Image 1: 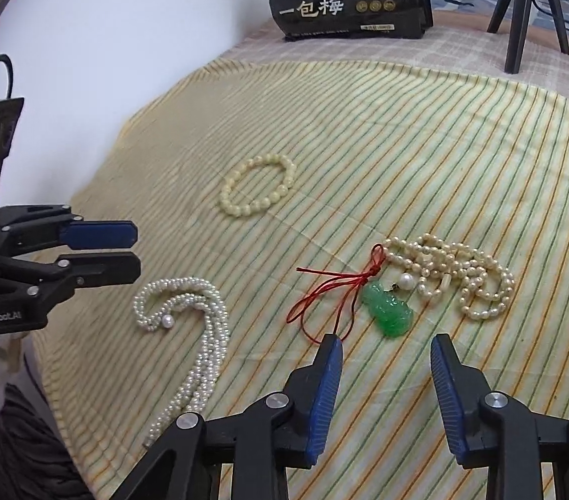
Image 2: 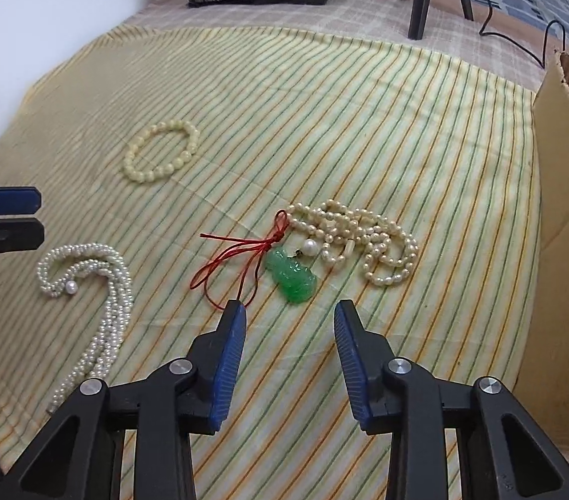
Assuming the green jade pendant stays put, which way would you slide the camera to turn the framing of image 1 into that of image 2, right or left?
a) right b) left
a) right

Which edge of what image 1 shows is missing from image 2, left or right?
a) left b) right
a) left

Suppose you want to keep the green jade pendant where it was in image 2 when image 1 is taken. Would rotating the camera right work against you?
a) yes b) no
b) no

